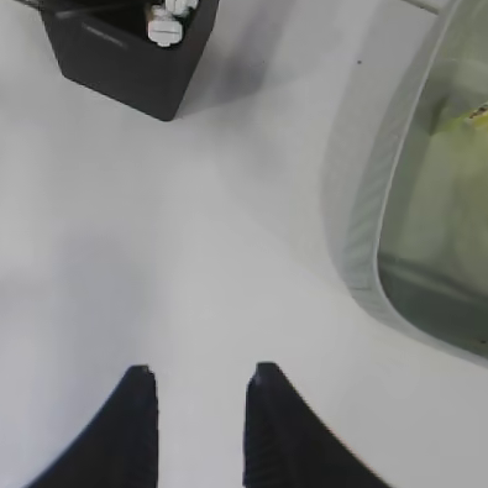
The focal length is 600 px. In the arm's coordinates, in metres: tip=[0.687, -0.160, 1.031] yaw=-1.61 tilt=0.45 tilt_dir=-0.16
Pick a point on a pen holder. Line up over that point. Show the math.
Pen holder: pixel (105, 52)
Going straight down, the gripper lands at: (167, 304)
Gap right in the image ~ -0.032 m
Gap up in the image ~ 0.130 m
Image right, in the arm's axes = (cos(yaw), sin(yaw)) = (cos(-1.61), sin(-1.61)) = (-0.039, -0.999)
Image up, in the arm's axes = (-sin(yaw), cos(yaw)) = (0.999, -0.039)
Move = gap right * image right + gap up * image up = -0.032 * (-0.039, -0.999) + 0.130 * (0.999, -0.039) = (0.131, 0.027) m
Goal = tip + move = (0.687, -0.160) + (0.131, 0.027) = (0.818, -0.133) m
Length of the move = sqrt(0.131**2 + 0.027**2) = 0.134 m
Lined up to begin with (within 0.02 m)? 0.134 >= 0.02, so no
